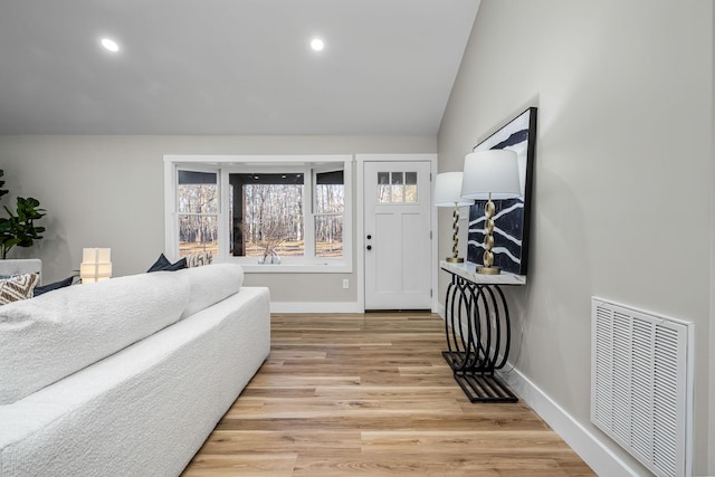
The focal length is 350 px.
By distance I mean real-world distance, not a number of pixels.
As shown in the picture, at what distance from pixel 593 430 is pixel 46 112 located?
5.60 meters

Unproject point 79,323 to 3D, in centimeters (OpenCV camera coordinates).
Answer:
(-85, 26, 106)

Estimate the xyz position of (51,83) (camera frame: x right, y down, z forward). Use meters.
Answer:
(-3.14, -1.60, 3.56)

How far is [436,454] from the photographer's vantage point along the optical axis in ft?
5.18

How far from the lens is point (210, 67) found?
342 centimetres

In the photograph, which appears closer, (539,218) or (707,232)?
(707,232)

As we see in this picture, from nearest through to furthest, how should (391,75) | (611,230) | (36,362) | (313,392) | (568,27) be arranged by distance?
(36,362)
(611,230)
(568,27)
(313,392)
(391,75)

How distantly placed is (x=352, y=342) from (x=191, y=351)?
73.8 inches

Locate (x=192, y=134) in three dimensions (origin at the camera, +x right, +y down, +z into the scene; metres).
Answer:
(-2.02, -1.27, 4.24)

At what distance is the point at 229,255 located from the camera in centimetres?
463

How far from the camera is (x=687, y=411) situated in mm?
1051

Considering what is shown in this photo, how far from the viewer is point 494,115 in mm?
2588

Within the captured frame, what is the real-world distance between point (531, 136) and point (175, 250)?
409 cm

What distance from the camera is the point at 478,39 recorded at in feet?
9.52

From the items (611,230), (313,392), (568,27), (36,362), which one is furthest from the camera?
(313,392)

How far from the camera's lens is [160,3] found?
9.46 ft

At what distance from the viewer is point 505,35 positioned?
7.85 feet

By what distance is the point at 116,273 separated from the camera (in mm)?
4258

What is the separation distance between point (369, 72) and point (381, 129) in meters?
0.81

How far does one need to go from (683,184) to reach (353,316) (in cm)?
341

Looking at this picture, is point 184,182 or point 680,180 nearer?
point 680,180

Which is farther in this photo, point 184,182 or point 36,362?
point 184,182

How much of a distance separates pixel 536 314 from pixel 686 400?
3.10ft
